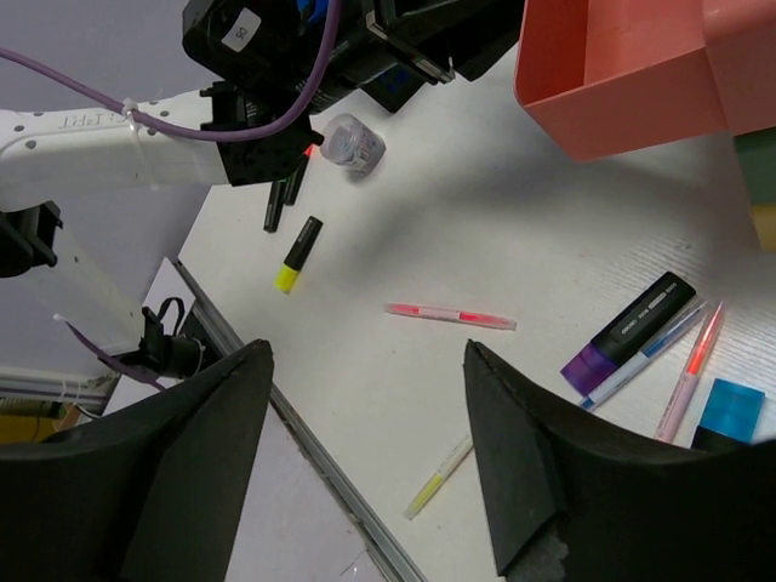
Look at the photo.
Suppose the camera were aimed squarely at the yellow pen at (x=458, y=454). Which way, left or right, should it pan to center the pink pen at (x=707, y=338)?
right
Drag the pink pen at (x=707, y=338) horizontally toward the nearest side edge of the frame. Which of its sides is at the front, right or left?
right
